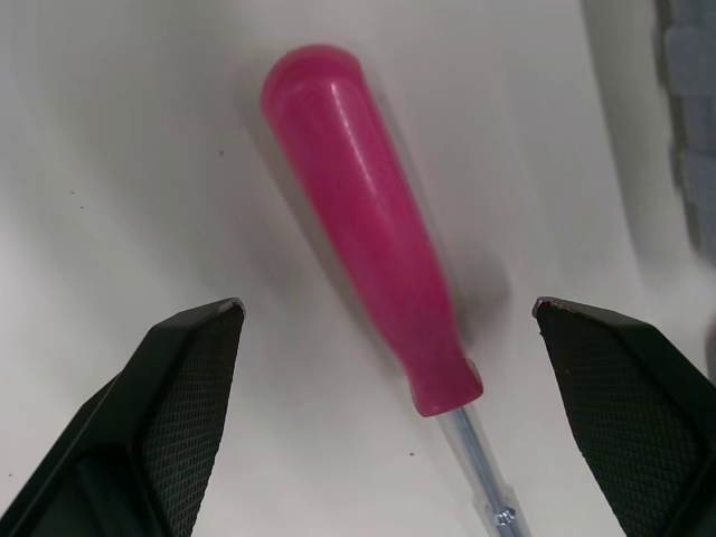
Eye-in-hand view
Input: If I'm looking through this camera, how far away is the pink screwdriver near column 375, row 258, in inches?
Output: Approximately 3.5 in.
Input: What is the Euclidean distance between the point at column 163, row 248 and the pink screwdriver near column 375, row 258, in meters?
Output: It comes to 0.047 m.
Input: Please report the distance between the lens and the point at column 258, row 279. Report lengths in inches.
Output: Somewhere near 4.0 in.
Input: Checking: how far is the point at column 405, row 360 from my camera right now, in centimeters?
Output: 9.9 cm, roughly.
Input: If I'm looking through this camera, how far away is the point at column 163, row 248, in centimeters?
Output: Around 9.7 cm.
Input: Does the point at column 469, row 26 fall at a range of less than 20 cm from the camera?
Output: Yes.
